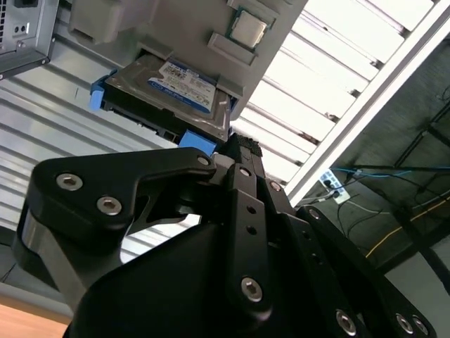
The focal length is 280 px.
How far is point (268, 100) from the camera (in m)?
0.362
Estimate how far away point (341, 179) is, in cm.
138.8
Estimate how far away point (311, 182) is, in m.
0.424
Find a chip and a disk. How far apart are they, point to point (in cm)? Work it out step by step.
Chip: at (247, 29), depth ≈ 30.3 cm
Disk: at (176, 88), depth ≈ 25.5 cm
Gap in the image plane ≈ 10.5 cm
Depth gap = 30.3 − 25.5 = 4.8 cm
Straight-line distance = √(gap in the image plane² + depth gap²) = √(10.5² + 4.8²) = 11.5 cm
